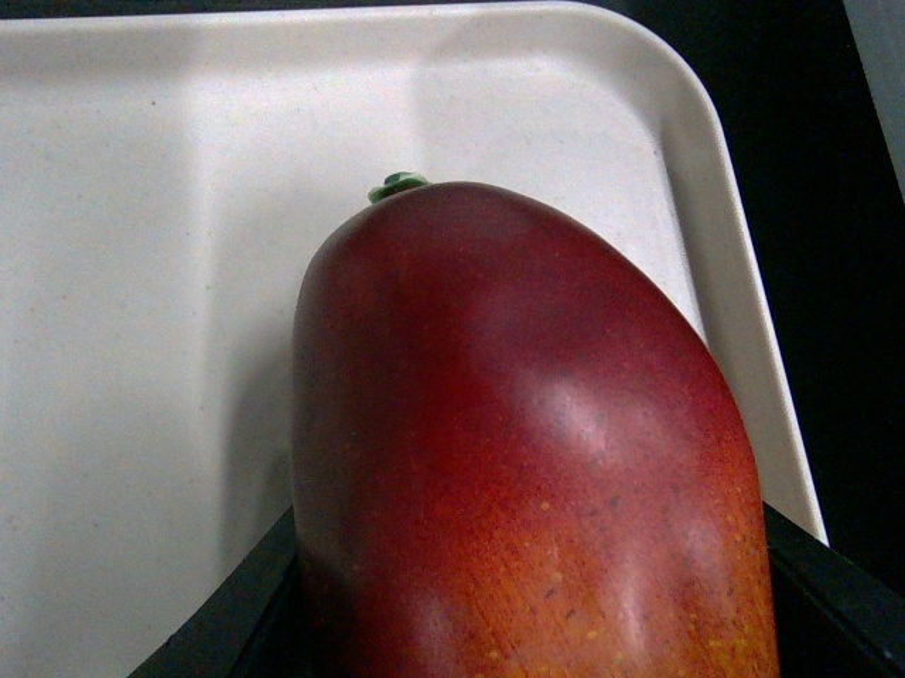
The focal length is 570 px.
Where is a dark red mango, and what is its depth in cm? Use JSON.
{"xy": [526, 473], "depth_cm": 6.0}
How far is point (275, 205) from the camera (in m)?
0.119
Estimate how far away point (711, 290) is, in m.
0.123
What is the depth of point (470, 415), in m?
0.062
